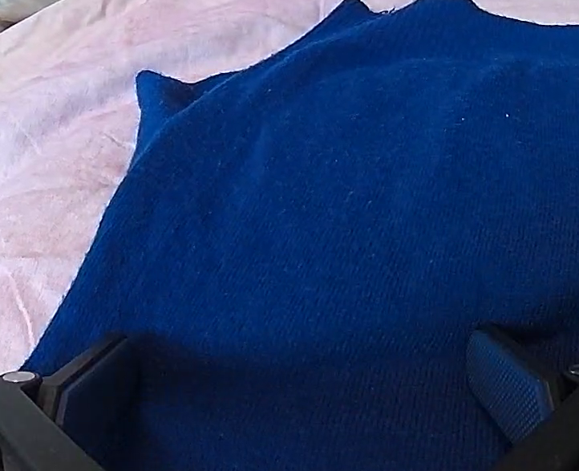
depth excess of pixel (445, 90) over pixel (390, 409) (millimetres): 75
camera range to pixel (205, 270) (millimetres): 165
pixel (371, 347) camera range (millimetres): 146
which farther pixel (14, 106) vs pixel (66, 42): pixel (66, 42)
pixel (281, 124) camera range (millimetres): 208
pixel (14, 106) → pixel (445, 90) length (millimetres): 219
